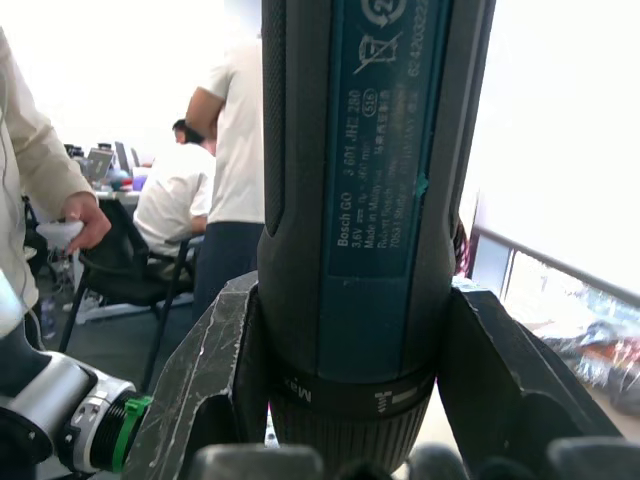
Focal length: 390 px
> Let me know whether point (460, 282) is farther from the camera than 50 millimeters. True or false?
True
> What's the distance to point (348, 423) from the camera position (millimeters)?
76 millimeters
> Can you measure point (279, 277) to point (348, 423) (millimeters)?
32 millimeters
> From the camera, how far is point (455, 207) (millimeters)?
64 millimeters
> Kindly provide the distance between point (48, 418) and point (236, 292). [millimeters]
288 millimeters
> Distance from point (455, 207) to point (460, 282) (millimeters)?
21 millimeters
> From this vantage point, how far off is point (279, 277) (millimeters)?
68 millimeters
